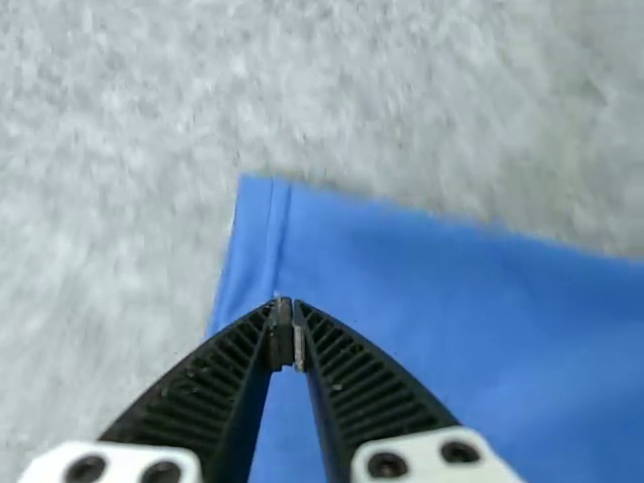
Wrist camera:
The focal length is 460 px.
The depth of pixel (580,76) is 16 centimetres.
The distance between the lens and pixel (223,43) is 16 centimetres.
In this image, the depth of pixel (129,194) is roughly 17 centimetres.
